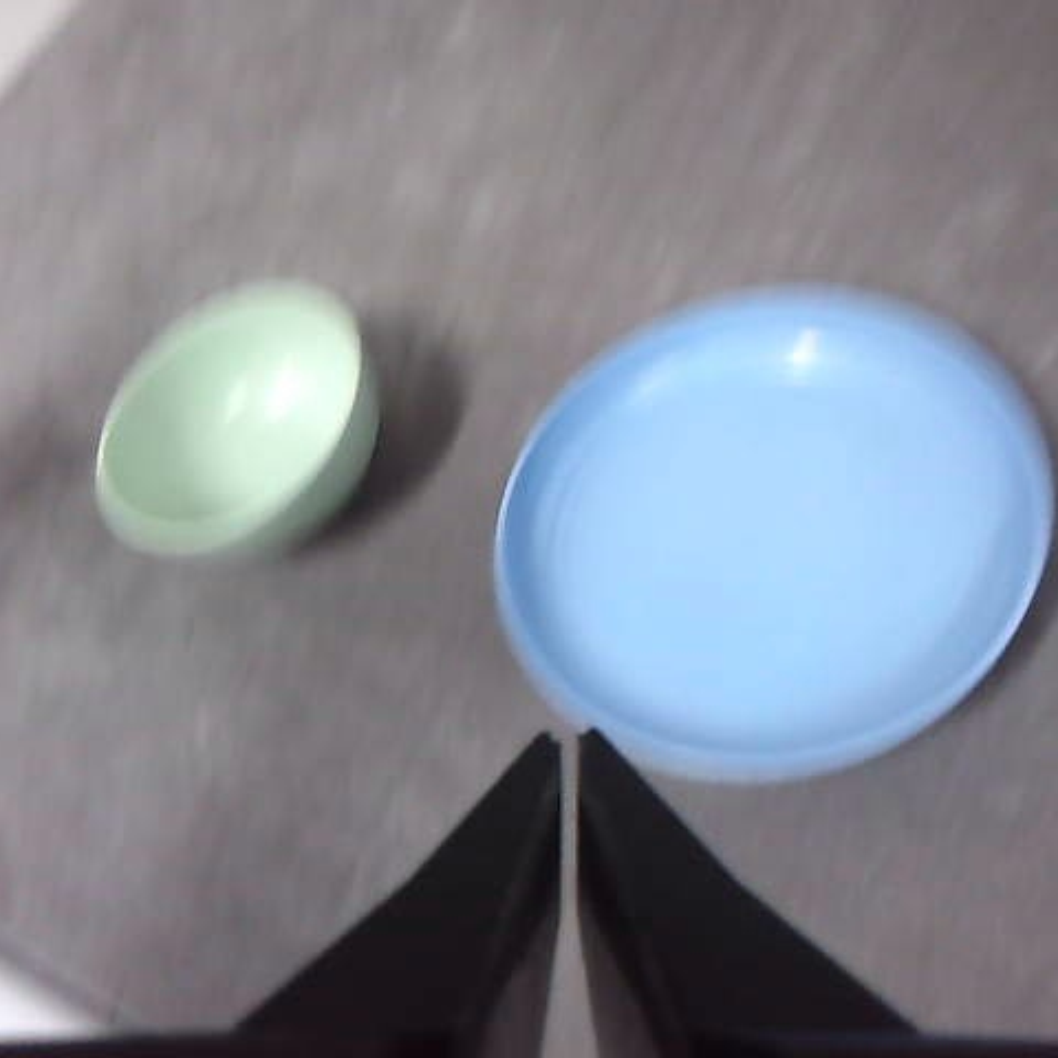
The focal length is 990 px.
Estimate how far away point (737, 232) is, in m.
0.459
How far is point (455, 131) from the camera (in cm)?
56.4
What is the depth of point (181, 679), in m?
0.452
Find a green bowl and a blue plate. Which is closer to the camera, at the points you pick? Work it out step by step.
Green bowl: pixel (239, 419), depth ≈ 50.6 cm
Blue plate: pixel (776, 530), depth ≈ 38.5 cm
Depths: 38.5 < 50.6
Answer: blue plate
